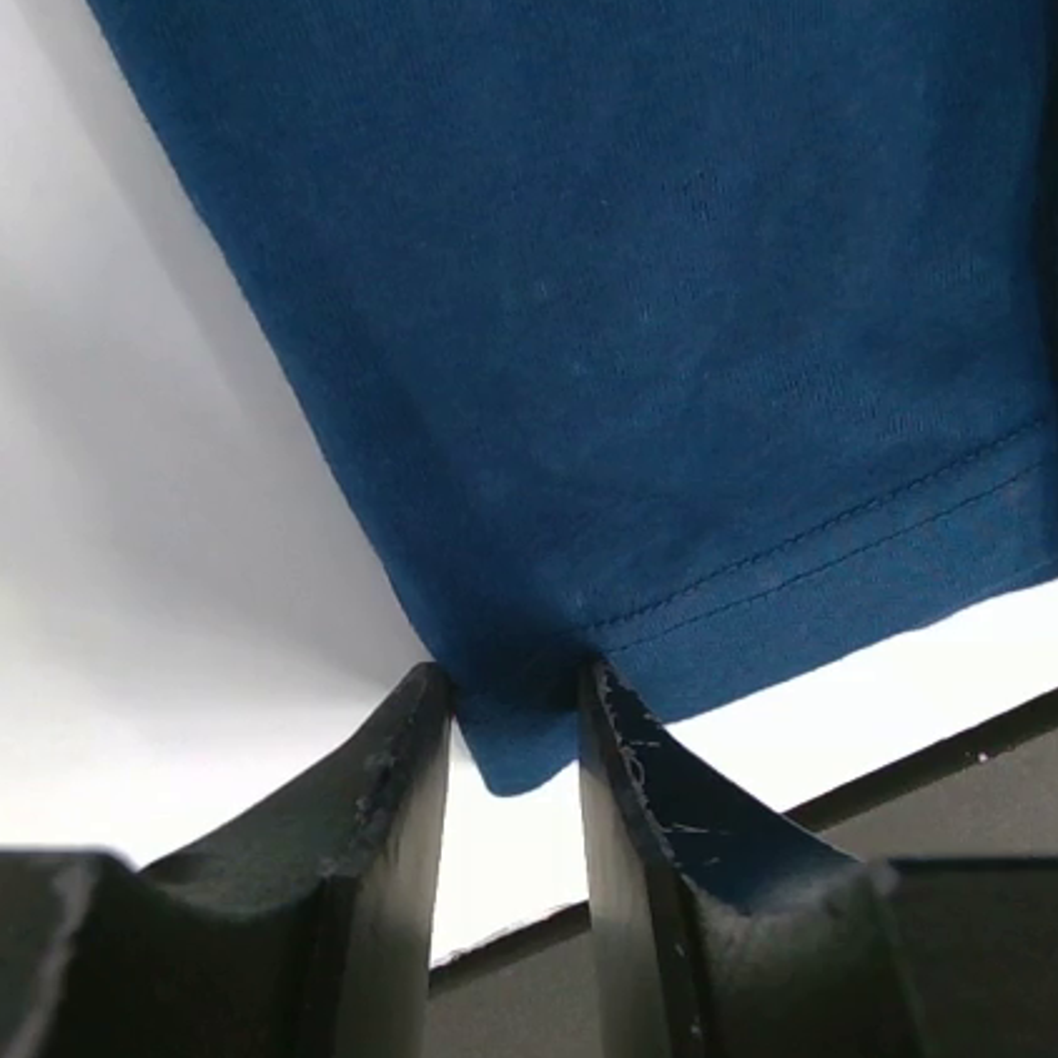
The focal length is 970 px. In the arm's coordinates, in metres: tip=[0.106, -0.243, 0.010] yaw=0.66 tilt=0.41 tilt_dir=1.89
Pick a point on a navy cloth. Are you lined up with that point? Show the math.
Navy cloth: pixel (738, 317)
Spot straight below the gripper: (499, 679)
Gap right in the image ≈ 0.030 m
Gap up in the image ≈ 0.057 m
Image right, in the arm's axes = (cos(yaw), sin(yaw)) = (cos(0.66), sin(0.66)) = (0.790, 0.613)
Image up, in the arm's axes = (-sin(yaw), cos(yaw)) = (-0.613, 0.790)
Move = gap right × image right + gap up × image up = 0.030 × (0.790, 0.613) + 0.057 × (-0.613, 0.790) = (-0.011, 0.063) m
New position = tip + move = (0.106, -0.243) + (-0.011, 0.063) = (0.095, -0.180) m
Distance to move = √((-0.011)² + 0.063²) = 0.064 m
Lined up (within 0.02 m)? 0.064 ≥ 0.02, so no
